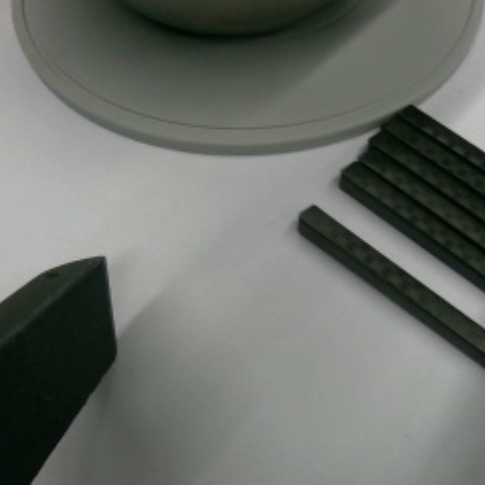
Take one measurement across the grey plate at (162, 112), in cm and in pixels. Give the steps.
Actual size ~ 11.9 cm
Edge pixels: (41, 77), (447, 77)
Apparent size = 447 - 41 = 406 px
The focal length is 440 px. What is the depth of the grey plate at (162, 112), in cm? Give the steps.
Distance from the camera = focal length * actual size / apparent size = 440 * 11.9 / 406 = 12.9 cm
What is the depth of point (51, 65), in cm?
12.9
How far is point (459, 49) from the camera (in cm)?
13.3
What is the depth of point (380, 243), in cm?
10.8
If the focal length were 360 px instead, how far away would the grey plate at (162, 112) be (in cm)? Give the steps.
Distance from the camera = focal length * actual size / apparent size = 360 * 11.9 / 406 = 10.6 cm
